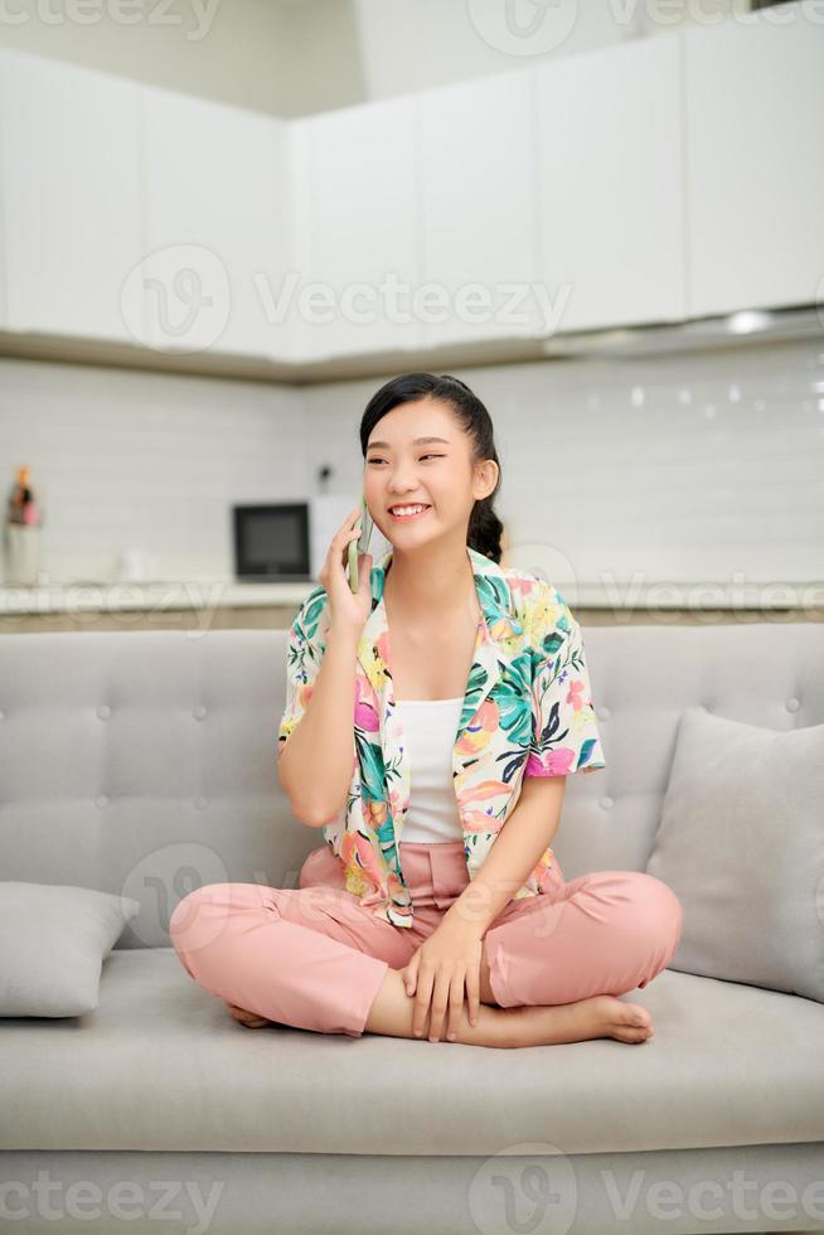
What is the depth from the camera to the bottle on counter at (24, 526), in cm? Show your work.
Edges: (22, 465), (22, 586)
True size parallel to the image plane: about 38.6 cm
Apparent size = 586 - 465 = 121 px
Focal length: about 1250 px
Distance = focal length * true size / apparent size = 1250 * 38.6 / 121 = 398.8 cm
